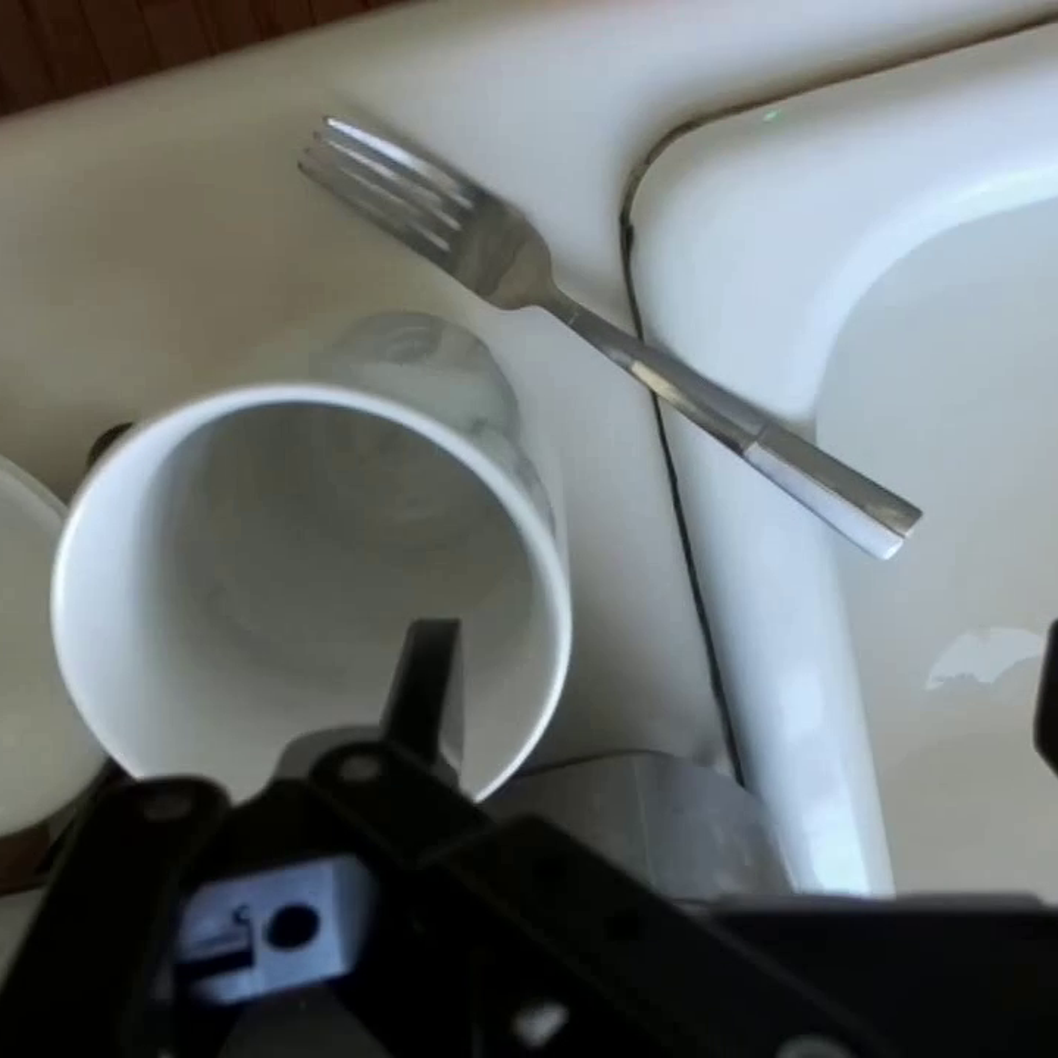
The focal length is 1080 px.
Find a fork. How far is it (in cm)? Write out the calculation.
Pixel: (397, 185)
Edge pixels: (317, 129), (908, 532)
Size in the image = √((908 − 317)² + (532 − 129)²) = 715 px
Physical size ≈ 20.4 cm
Depth = focal length × physical size ÷ size in the image = 1080 × 20.4 ÷ 715 = 30.8 cm
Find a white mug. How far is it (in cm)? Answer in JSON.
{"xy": [325, 509], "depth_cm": 32.4}
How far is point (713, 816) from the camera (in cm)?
28.9
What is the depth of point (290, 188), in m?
0.308
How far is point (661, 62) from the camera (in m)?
0.297
